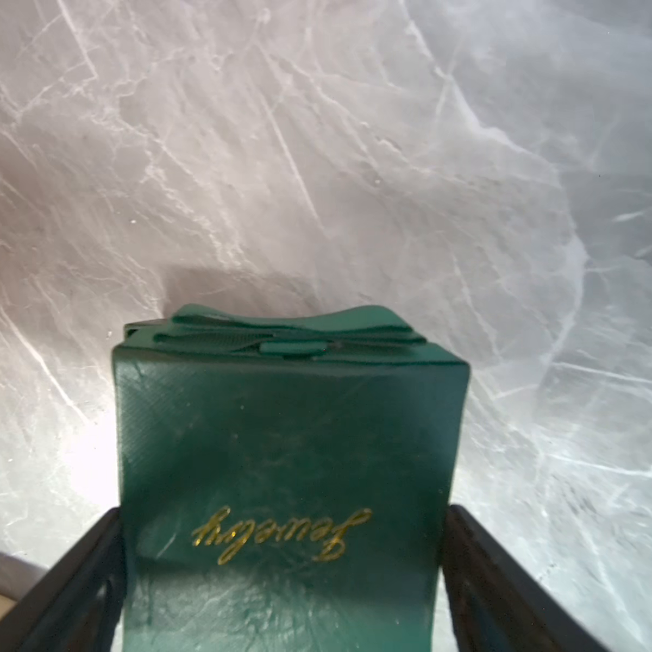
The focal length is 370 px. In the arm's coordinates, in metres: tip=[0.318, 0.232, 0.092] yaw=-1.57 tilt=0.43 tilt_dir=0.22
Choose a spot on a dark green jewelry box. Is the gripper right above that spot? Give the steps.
Dark green jewelry box: at (292, 424)
Spot straight below the gripper: (288, 526)
Error right in the picture ≈ 0.001 m
Error up in the picture ≈ 0.028 m
Picture right, in the arm's axes = (cos(yaw), sin(yaw)) = (cos(-1.57), sin(-1.57)) = (0.001, -1.000)
Picture up, in the arm's axes = (-sin(yaw), cos(yaw)) = (1.000, 0.001)
Move = error right × picture right + error up × picture up = 0.001 × (0.001, -1.000) + 0.028 × (1.000, 0.001) = (0.028, -0.001) m
Target = tip + move = (0.318, 0.232) + (0.028, -0.001) = (0.346, 0.231) m
Distance to move = √(0.028² + (-0.001)²) = 0.028 m
Lined up (within 0.02 m)? 0.028 ≥ 0.02, so no
